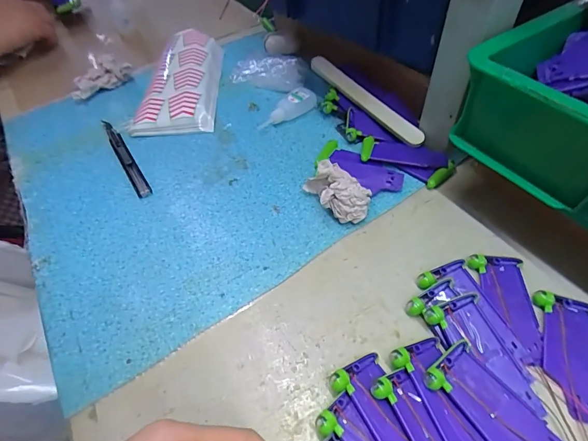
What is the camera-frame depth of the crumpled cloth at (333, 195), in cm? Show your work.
Edge pixels: (315, 173), (366, 215)
Actual span parallel to the image plane ≈ 6.5 cm
Span in pixels = sqrt((366 - 315)^2 + (215 - 173)^2) = 66 px
Focal length ≈ 370 px
Distance from the camera = focal length * actual span / span in pixels = 370 * 6.5 / 66 = 36.4 cm
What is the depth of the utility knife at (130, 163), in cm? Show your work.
Edge pixels: (105, 120), (147, 197)
Actual span parallel to the image plane ≈ 10.5 cm
Span in pixels = sqrt((147 - 105)^2 + (197 - 120)^2) = 88 px
Distance from the camera = focal length * actual span / span in pixels = 370 * 10.5 / 88 = 44.1 cm
